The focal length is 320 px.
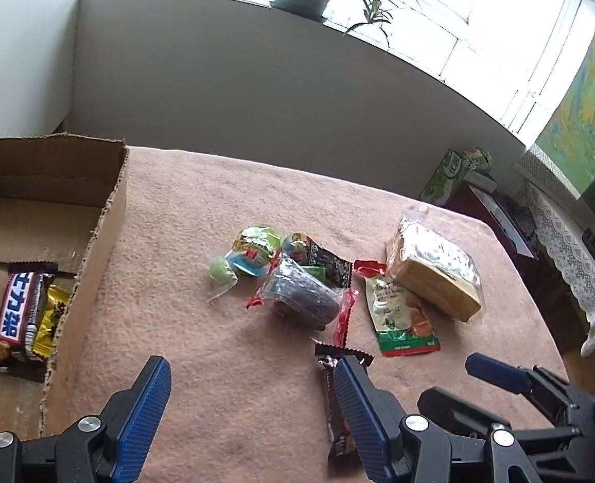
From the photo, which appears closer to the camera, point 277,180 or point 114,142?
point 114,142

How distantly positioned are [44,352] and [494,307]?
46.5cm

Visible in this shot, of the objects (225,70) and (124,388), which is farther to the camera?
(225,70)

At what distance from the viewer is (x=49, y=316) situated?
0.14 metres

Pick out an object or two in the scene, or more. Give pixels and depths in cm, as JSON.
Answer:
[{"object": "table", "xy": [207, 348], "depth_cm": 18.3}, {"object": "cardboard box", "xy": [88, 266], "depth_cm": 12.9}]

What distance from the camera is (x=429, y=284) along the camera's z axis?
0.28 metres

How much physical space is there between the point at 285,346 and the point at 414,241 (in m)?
0.17

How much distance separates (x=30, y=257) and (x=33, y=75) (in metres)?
0.44

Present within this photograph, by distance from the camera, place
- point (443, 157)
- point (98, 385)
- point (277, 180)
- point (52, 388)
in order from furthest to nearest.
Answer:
point (443, 157) > point (277, 180) > point (98, 385) > point (52, 388)

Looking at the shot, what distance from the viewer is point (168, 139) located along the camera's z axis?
725 millimetres

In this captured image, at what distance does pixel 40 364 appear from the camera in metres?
0.12

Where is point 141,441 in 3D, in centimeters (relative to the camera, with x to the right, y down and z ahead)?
(-4.2, 5.5, 6.7)

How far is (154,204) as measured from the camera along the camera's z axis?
0.848 ft

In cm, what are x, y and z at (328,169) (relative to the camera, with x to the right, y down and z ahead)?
(9.3, -21.3, 91.7)

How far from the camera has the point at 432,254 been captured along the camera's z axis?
29.2 centimetres

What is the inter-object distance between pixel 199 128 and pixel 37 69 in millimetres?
428

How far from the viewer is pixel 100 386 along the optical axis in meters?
0.14

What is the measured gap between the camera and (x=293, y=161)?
0.87 metres
